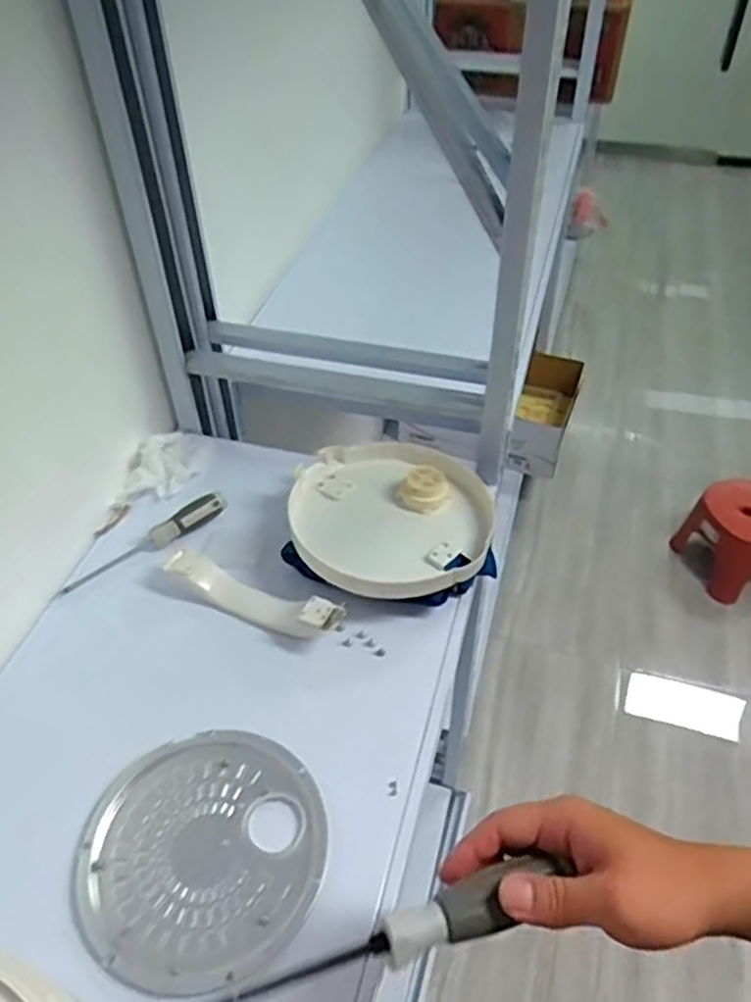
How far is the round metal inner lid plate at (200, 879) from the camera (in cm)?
56.9
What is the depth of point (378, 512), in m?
0.760
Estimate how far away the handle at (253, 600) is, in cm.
72.5
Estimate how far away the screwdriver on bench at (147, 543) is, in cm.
79.4
